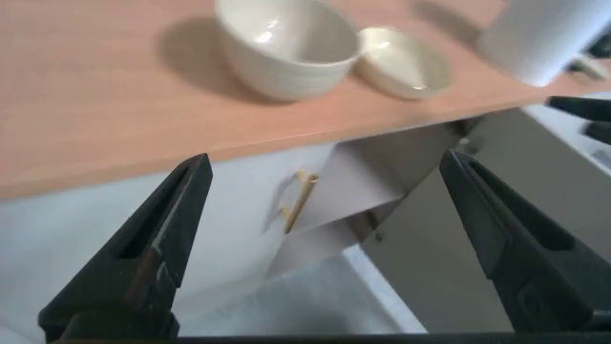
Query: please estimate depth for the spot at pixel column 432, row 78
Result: 43.3 centimeters
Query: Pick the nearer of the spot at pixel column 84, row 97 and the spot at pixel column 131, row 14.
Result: the spot at pixel column 84, row 97
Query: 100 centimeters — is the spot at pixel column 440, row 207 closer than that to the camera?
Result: yes
